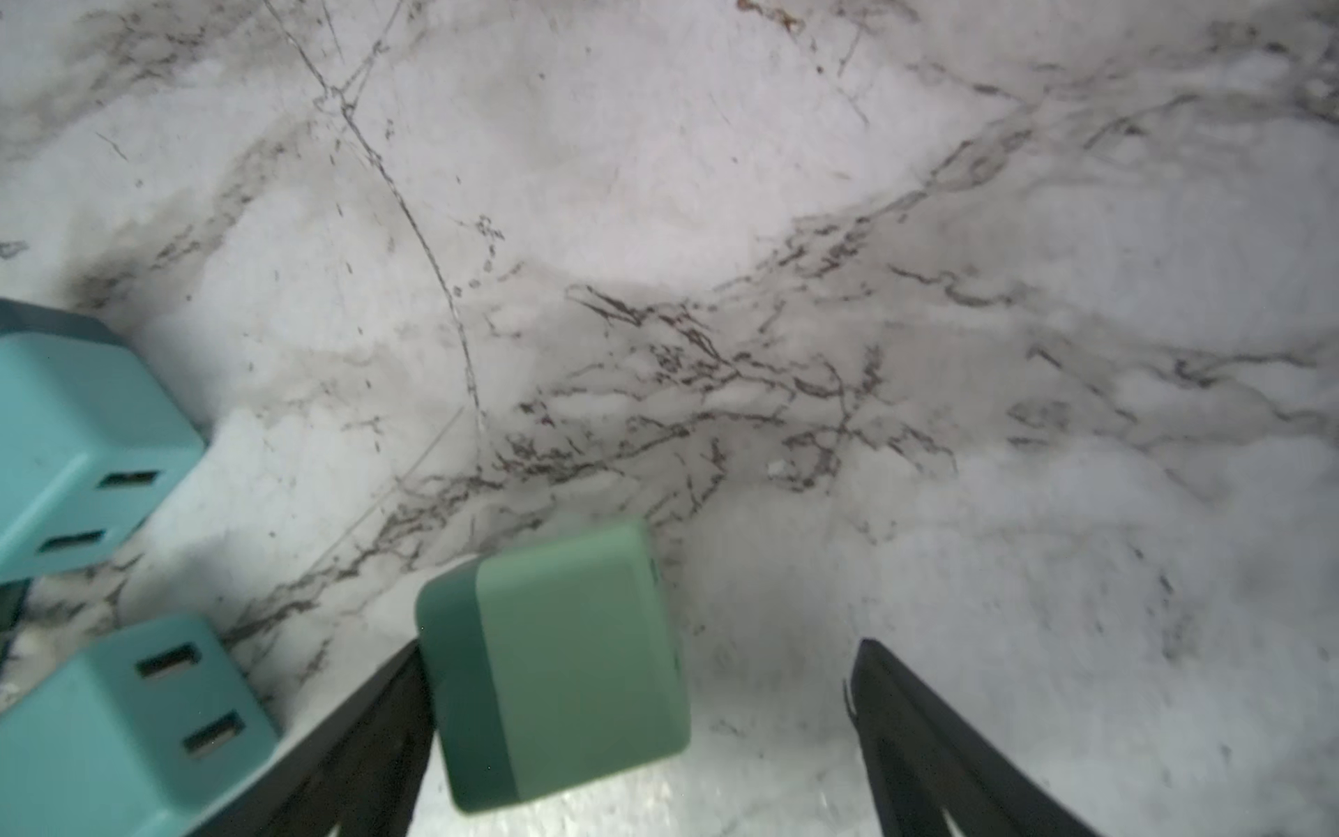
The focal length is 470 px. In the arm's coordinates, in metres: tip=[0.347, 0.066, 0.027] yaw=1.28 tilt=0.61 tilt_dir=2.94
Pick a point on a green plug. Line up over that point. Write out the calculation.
Green plug: at (579, 667)
Spot straight below the gripper: (644, 668)
Offset right in the picture ~ -0.010 m
Offset up in the picture ~ 0.006 m
Picture right, in the arm's axes = (cos(yaw), sin(yaw)) = (cos(1.28), sin(1.28)) = (0.287, 0.958)
Picture up, in the arm's axes = (-sin(yaw), cos(yaw)) = (-0.958, 0.287)
Move = offset right * picture right + offset up * picture up = -0.010 * (0.287, 0.958) + 0.006 * (-0.958, 0.287) = (-0.009, -0.008) m
New position = tip + move = (0.347, 0.066) + (-0.009, -0.008) = (0.338, 0.058) m
Length of the move = sqrt((-0.009)**2 + (-0.008)**2) = 0.012 m
Lined up before the move (within 0.02 m)? 0.012 < 0.02, so yes
